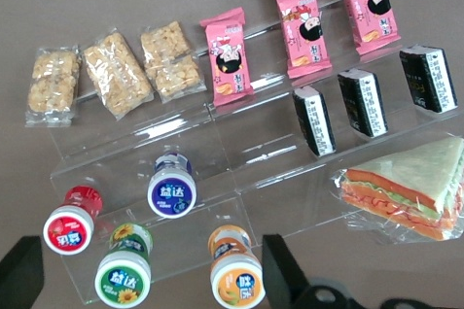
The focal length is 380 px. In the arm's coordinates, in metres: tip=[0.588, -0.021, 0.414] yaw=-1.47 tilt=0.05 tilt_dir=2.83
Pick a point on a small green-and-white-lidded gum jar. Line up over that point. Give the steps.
Small green-and-white-lidded gum jar: pixel (123, 276)
Spot straight below the gripper: (178, 99)
Error right in the picture ≈ -0.053 m
Error up in the picture ≈ -0.142 m
Picture right, in the arm's axes = (cos(yaw), sin(yaw)) = (cos(-1.47), sin(-1.47)) = (0.101, -0.995)
Picture up, in the arm's axes = (-sin(yaw), cos(yaw)) = (0.995, 0.101)
Move = error right × picture right + error up × picture up = -0.053 × (0.101, -0.995) + (-0.142) × (0.995, 0.101) = (-0.147, 0.038) m
New position = tip + move = (0.588, -0.021) + (-0.147, 0.038) = (0.441, 0.017) m
Length of the move = √((-0.147)² + 0.038²) = 0.152 m
Lined up already (within 0.02 m)? 0.152 ≥ 0.02, so no
